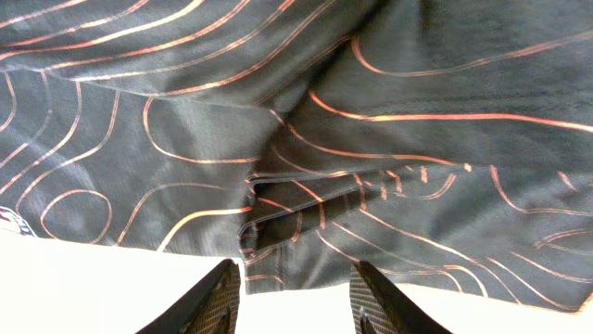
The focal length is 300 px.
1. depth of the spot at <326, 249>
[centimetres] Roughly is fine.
16 cm
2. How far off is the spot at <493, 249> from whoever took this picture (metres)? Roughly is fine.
0.15 m
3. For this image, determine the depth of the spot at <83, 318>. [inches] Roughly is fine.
10 in
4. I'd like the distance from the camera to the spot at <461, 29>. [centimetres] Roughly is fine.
9 cm
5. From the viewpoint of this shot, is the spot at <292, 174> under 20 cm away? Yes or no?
Yes
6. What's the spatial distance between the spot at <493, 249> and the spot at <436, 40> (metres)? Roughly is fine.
0.11 m
